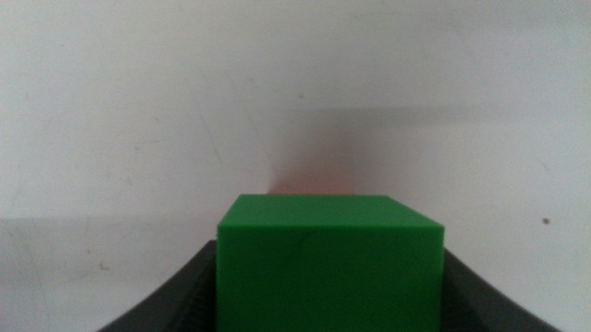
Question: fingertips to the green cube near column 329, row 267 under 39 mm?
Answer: Yes

